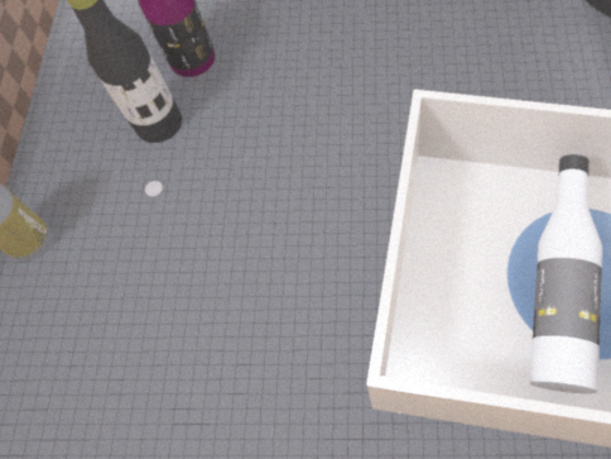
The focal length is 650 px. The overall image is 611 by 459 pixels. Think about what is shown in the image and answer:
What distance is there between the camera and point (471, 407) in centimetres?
54.6

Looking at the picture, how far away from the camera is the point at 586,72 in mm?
774

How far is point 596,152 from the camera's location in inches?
26.33

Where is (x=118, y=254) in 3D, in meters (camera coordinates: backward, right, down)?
(-0.755, -0.209, 0.028)

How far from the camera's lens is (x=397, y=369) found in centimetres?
65.6

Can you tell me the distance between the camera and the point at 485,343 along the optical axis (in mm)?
654

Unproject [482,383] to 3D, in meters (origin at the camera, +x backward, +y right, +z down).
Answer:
(-0.638, 0.177, 0.153)

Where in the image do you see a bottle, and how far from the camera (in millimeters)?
(173, 18), 752 millimeters

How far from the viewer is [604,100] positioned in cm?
75.4

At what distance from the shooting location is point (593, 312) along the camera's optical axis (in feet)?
1.888

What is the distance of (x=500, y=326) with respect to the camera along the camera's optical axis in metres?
0.658
